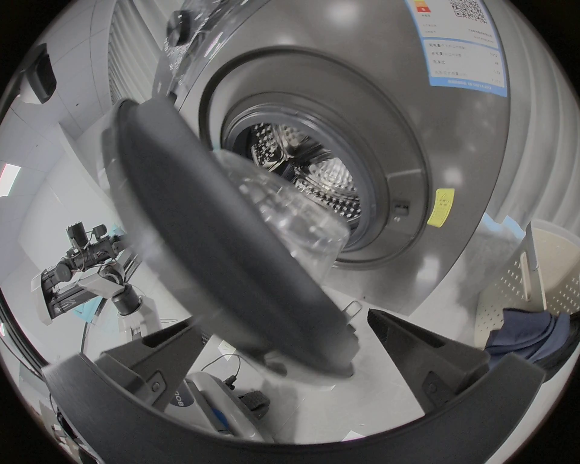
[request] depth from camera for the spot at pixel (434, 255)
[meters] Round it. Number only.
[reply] 0.18
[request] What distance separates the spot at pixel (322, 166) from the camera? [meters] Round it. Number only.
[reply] 0.54
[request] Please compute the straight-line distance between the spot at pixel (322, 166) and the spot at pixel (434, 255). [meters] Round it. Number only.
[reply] 0.47
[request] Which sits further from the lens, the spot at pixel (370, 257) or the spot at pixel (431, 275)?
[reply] spot at pixel (370, 257)
